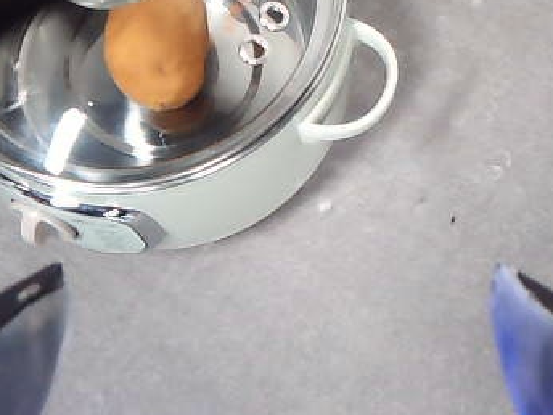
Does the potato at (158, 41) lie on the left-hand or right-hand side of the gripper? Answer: left
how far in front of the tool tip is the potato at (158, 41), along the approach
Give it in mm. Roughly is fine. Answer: 299
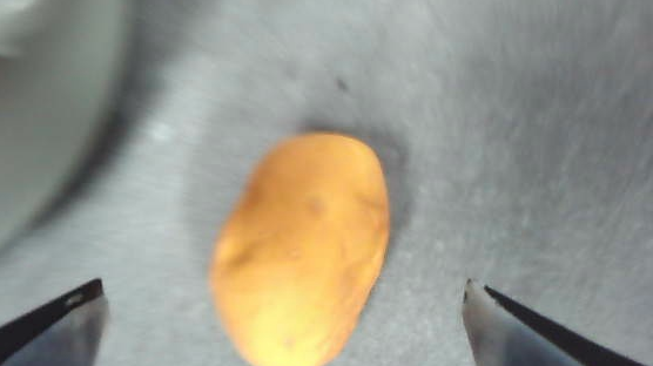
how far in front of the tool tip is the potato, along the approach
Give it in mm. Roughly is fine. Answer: 47
